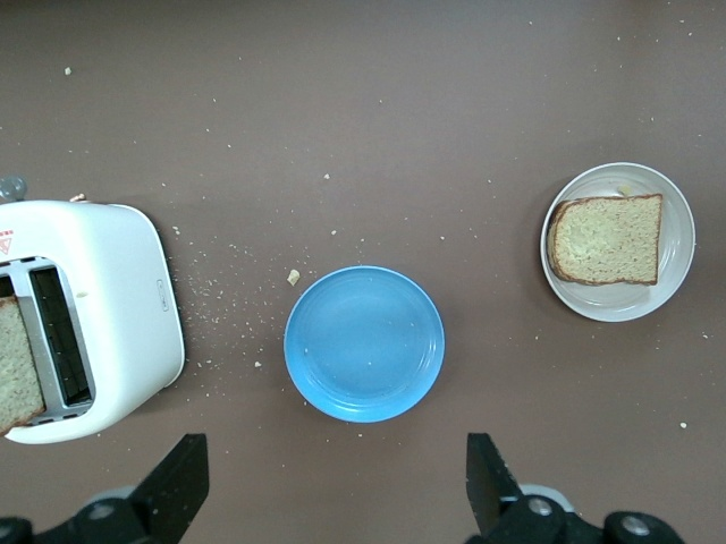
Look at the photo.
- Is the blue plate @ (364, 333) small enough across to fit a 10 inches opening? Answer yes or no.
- yes
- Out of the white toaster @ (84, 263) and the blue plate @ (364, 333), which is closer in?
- the white toaster
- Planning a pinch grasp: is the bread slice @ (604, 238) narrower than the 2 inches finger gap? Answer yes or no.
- no
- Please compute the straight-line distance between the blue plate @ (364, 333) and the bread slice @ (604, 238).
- 12.6 inches
